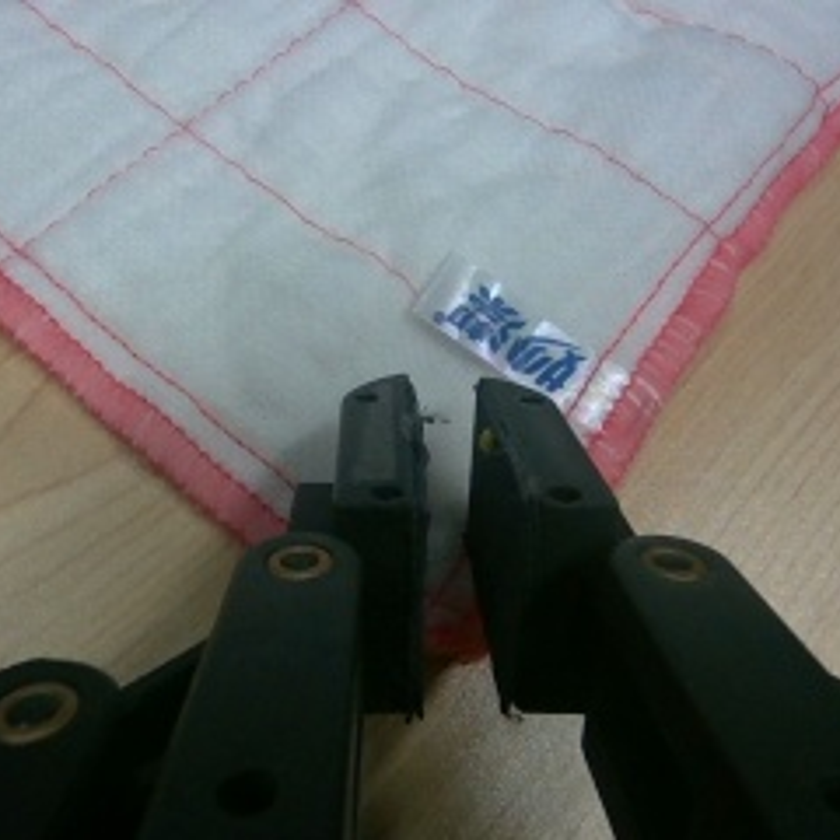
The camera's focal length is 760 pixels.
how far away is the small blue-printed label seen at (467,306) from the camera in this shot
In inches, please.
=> Somewhere near 5.1 inches.
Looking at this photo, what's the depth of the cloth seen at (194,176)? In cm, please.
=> Roughly 13.5 centimeters from the viewpoint.
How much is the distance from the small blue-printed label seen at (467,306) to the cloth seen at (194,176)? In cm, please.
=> Roughly 5.4 centimeters in a straight line.
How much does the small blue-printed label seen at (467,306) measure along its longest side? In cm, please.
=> Somewhere around 3.0 centimeters.
